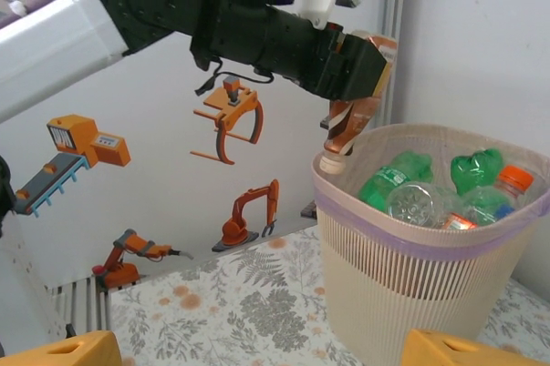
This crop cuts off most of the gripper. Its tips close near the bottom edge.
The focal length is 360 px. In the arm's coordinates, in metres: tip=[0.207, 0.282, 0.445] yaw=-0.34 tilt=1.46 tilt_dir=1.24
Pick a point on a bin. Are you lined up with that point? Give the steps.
Bin: pixel (399, 277)
Where the gripper would land if lowered vertically: below the image
Offset right in the image ≈ 0.137 m
Offset up in the image ≈ 0.236 m
Image right, in the arm's axes = (cos(yaw), sin(yaw)) = (cos(-0.34), sin(-0.34)) = (0.943, -0.333)
Image up, in the arm's axes = (-sin(yaw), cos(yaw)) = (0.333, 0.943)
Move = offset right × image right + offset up × image up = 0.137 × (0.943, -0.333) + 0.236 × (0.333, 0.943) = (0.208, 0.177) m
Goal = tip + move = (0.207, 0.282) + (0.208, 0.177) = (0.415, 0.459) m
Length of the move = √(0.208² + 0.177²) = 0.273 m
Lined up (within 0.02 m)? 0.273 ≥ 0.02, so no
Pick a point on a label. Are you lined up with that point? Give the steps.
Label: pixel (395, 177)
Where the gripper would land if lowered vertically: below the image
Offset right in the image ≈ 0.164 m
Offset up in the image ≈ 0.358 m
Image right, in the arm's axes = (cos(yaw), sin(yaw)) = (cos(-0.34), sin(-0.34)) = (0.943, -0.333)
Image up, in the arm's axes = (-sin(yaw), cos(yaw)) = (0.333, 0.943)
Move = offset right × image right + offset up × image up = 0.164 × (0.943, -0.333) + 0.358 × (0.333, 0.943) = (0.274, 0.283) m
Goal = tip + move = (0.207, 0.282) + (0.274, 0.283) = (0.481, 0.565) m
Length of the move = √(0.274² + 0.283²) = 0.394 m
Lined up (within 0.02 m)? 0.394 ≥ 0.02, so no
